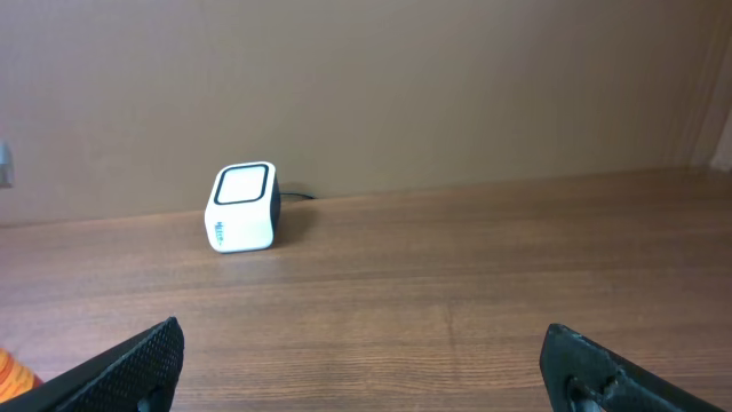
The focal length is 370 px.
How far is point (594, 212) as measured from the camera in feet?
1.670

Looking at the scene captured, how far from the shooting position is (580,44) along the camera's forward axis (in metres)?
0.529

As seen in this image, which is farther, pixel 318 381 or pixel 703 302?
pixel 703 302

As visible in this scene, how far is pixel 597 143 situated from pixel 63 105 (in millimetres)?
854

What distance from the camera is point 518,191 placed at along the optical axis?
1.930 feet

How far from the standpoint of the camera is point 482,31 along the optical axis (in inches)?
20.63

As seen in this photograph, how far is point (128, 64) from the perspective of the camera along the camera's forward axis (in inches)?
21.73

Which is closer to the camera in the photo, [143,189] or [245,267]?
[245,267]

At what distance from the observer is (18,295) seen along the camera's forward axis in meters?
0.469

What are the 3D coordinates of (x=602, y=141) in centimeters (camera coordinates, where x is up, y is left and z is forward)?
(10.2, -38.5, 59.2)

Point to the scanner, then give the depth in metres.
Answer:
(244, 206), 0.494 metres

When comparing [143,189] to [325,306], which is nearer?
[325,306]

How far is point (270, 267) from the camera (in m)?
0.468

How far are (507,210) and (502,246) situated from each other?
102 millimetres

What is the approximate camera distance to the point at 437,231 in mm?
504

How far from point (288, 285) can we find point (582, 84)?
1.688 ft

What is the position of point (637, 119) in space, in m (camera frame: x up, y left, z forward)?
(0.133, -0.431, 0.576)

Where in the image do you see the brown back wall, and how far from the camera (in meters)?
(459,79), 0.554 meters

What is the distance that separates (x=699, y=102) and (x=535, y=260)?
0.411 m
